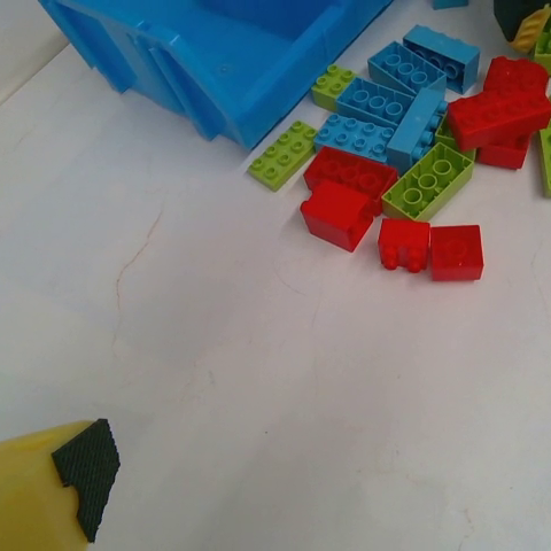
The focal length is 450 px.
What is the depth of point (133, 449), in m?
0.297
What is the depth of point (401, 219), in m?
0.299
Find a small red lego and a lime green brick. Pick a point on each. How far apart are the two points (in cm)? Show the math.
Small red lego: pixel (402, 238), depth ≈ 29.2 cm
Lime green brick: pixel (289, 152), depth ≈ 37.2 cm
Offset in the image plane ≈ 11.1 cm
Depth offset = 37.2 − 29.2 = 8.0 cm
Straight-line distance = √(offset in the image plane² + depth offset²) = √(11.1² + 8.0²) = 13.7 cm
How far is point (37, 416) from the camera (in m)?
0.320
